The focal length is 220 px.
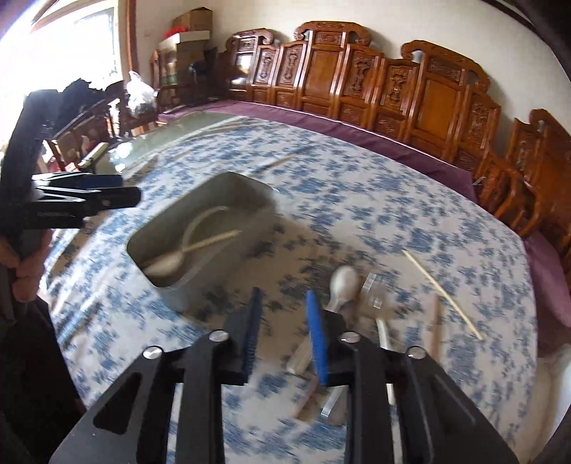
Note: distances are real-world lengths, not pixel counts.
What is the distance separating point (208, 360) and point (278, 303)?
0.187 m

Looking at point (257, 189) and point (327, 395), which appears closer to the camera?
point (327, 395)

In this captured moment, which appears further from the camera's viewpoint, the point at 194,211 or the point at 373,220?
the point at 373,220

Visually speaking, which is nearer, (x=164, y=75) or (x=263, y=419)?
(x=263, y=419)

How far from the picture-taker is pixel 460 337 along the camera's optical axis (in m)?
0.204

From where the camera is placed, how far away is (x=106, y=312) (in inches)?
8.39

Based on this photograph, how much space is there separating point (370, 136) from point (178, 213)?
3.235 ft

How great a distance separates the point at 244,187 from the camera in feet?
1.131

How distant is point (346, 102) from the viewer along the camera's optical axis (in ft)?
3.432

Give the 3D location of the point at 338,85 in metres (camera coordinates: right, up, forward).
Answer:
(0.313, 0.904, 1.018)

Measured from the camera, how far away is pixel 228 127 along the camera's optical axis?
643 mm

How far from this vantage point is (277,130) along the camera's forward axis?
0.623 m

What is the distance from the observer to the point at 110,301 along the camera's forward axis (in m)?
0.226

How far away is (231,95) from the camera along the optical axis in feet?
4.826

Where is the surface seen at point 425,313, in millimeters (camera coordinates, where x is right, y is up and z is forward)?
(186, -95, 234)

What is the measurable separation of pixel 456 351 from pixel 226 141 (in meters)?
0.684

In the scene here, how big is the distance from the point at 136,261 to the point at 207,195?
0.502ft

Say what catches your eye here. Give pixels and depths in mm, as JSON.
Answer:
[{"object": "tray", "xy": [250, 185], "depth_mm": 334}]
